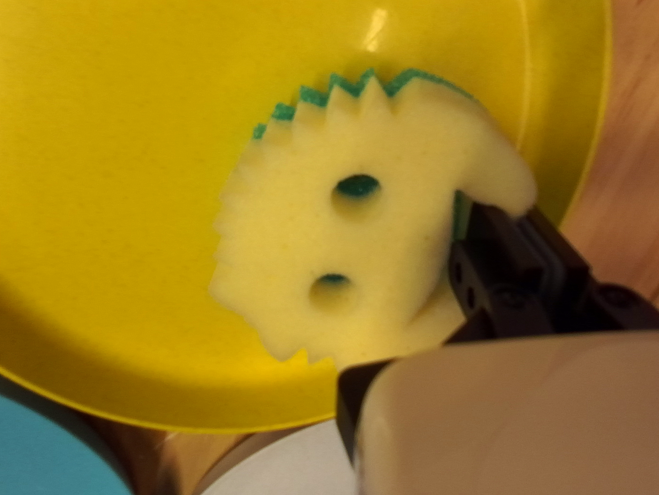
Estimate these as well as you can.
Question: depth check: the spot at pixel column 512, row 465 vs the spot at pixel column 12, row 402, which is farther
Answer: I think the spot at pixel column 12, row 402.

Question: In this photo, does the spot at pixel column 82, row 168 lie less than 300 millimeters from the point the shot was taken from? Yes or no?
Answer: Yes

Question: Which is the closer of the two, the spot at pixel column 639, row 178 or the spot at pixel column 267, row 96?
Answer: The spot at pixel column 267, row 96 is in front.

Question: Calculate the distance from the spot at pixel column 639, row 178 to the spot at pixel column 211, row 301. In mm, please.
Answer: Roughly 197 millimeters.

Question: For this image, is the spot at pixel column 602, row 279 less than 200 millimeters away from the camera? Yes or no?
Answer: No

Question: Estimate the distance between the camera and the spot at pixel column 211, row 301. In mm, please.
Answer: The camera is 203 millimeters from the spot at pixel column 211, row 301.

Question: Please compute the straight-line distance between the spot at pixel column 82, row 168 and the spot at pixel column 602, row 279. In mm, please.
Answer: Approximately 241 millimeters.

